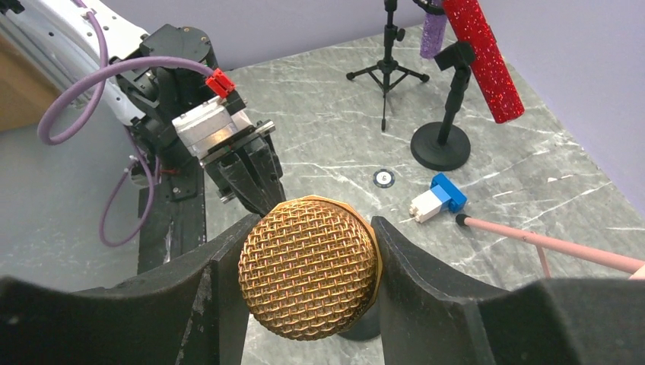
What's the distance to the gold microphone from the camera position? In centimetres, please. Number only.
Answer:
10.2
Tell me if the gold microphone would slide into a 8 cm opening without touching the sides.
Answer:
yes
